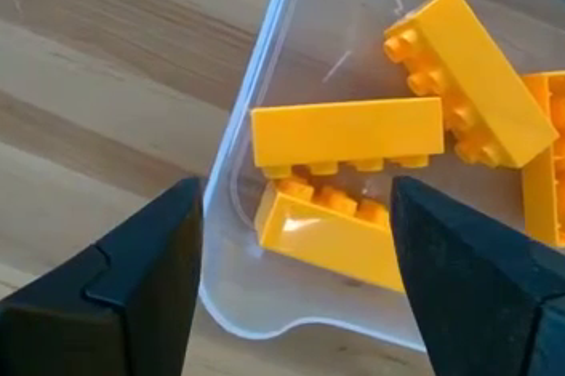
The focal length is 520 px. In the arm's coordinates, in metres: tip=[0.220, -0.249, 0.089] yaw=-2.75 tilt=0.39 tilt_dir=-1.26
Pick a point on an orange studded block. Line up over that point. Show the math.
Orange studded block: at (327, 229)
Spot straight below the gripper: (276, 173)
Offset right in the picture ≈ 0.018 m
Offset up in the picture ≈ -0.019 m
Picture right, in the arm's axes = (cos(yaw), sin(yaw)) = (cos(-2.75), sin(-2.75)) = (-0.924, -0.382)
Picture up, in the arm's axes = (-sin(yaw), cos(yaw)) = (0.382, -0.924)
Move = offset right * picture right + offset up * picture up = 0.018 * (-0.924, -0.382) + (-0.019) * (0.382, -0.924) = (-0.024, 0.011) m
Target = tip + move = (0.220, -0.249) + (-0.024, 0.011) = (0.196, -0.238) m
Distance to move = sqrt((-0.024)^2 + 0.011^2) = 0.026 m
Lined up already (within 0.02 m)? 0.026 >= 0.02, so no
